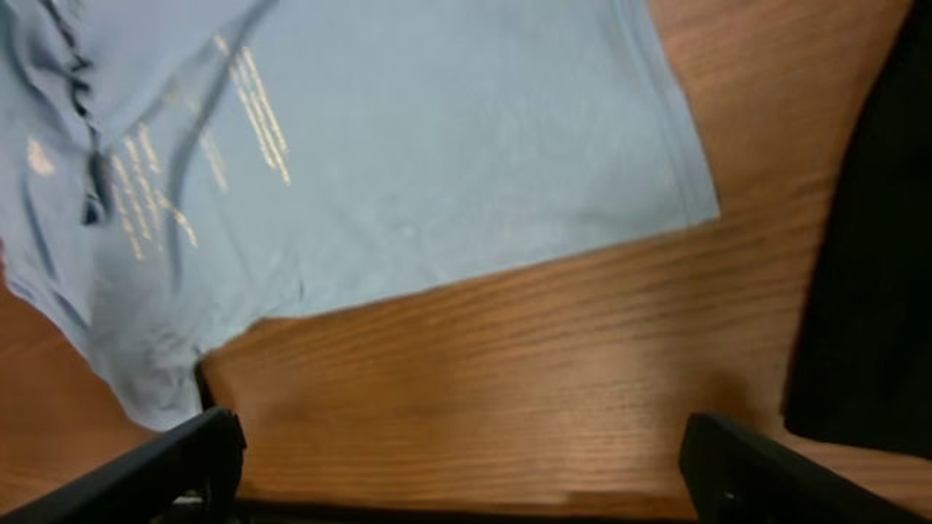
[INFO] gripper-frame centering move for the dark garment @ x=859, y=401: Right: 20.3 cm, down: 9.4 cm.
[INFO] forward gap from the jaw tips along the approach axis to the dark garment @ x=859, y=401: 11.7 cm.
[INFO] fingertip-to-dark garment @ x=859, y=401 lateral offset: Right: 20.3 cm.
